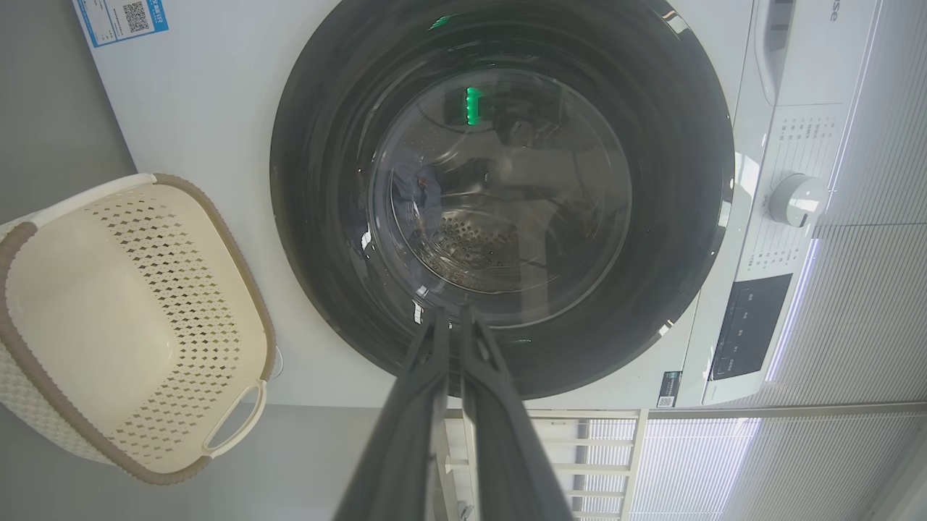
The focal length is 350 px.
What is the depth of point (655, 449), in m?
0.759
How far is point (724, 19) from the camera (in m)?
0.310
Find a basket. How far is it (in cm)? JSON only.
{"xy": [136, 331], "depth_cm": 42.3}
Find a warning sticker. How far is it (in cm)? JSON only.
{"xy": [120, 20], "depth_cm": 35.0}
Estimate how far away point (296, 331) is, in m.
0.485
